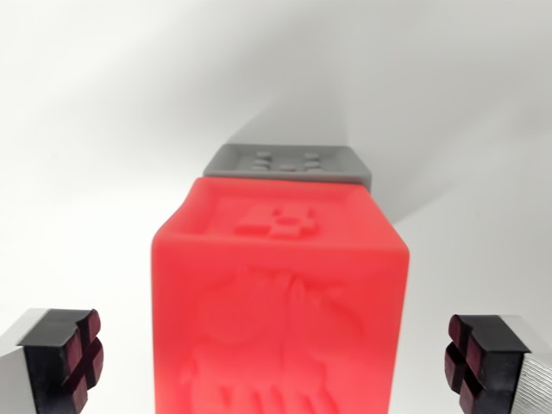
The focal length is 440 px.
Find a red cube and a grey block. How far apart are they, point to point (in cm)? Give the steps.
Red cube: pixel (280, 275), depth: about 9.4 cm
Grey block: pixel (294, 163), depth: about 17.6 cm
Offset across the image: about 3.3 cm
Depth offset = 17.6 - 9.4 = 8.2 cm
Straight-line distance = sqrt(offset across the image^2 + depth offset^2) = sqrt(3.3^2 + 8.2^2) = 8.8 cm
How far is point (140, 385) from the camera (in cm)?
22.9
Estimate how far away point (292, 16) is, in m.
0.175
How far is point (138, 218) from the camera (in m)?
0.202
